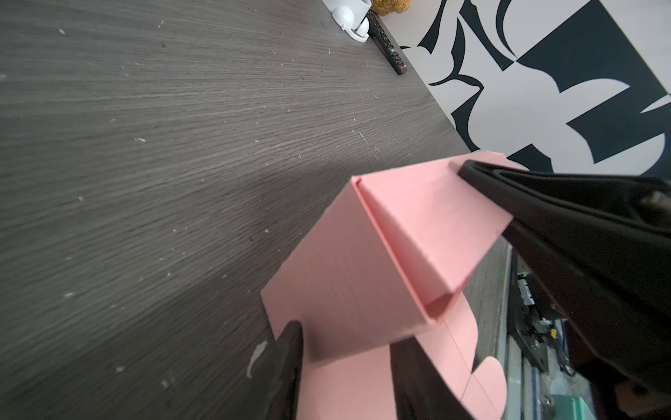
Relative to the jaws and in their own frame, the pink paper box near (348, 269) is 2 mm right, 34 mm up and 2 mm back.
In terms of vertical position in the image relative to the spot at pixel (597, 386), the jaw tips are further up.
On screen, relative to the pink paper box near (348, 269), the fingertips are lower.
